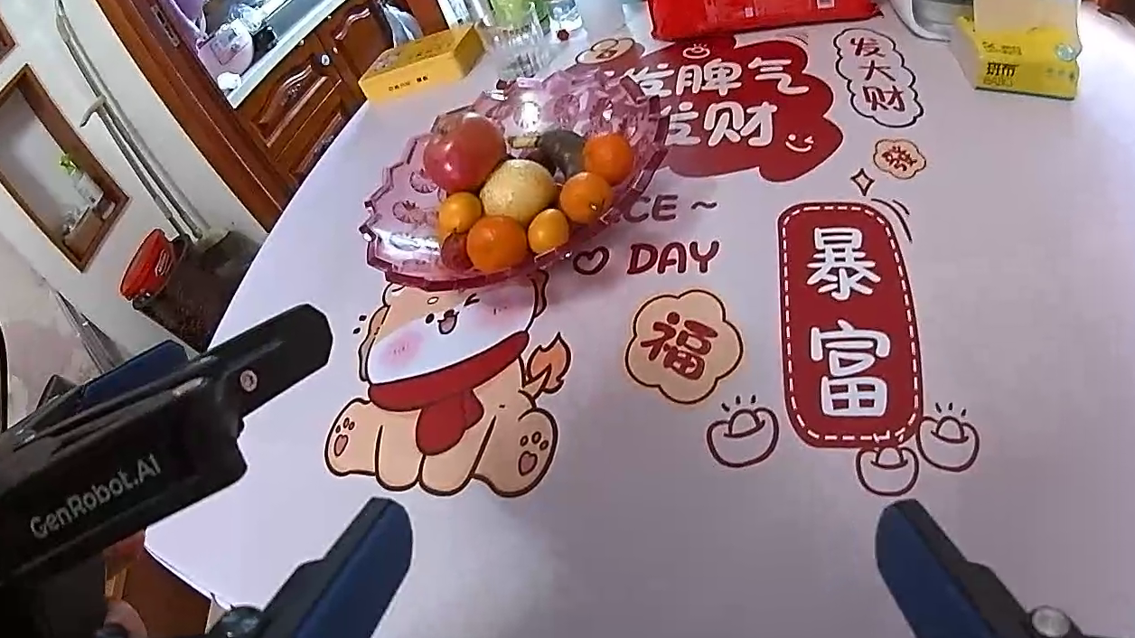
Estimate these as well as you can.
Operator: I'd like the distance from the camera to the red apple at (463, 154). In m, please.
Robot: 0.392
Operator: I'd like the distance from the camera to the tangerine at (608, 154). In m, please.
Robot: 0.414
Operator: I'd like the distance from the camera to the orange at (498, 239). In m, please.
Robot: 0.393
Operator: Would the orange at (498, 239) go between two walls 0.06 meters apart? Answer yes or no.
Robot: Yes
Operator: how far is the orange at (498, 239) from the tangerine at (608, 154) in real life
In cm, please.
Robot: 10.9
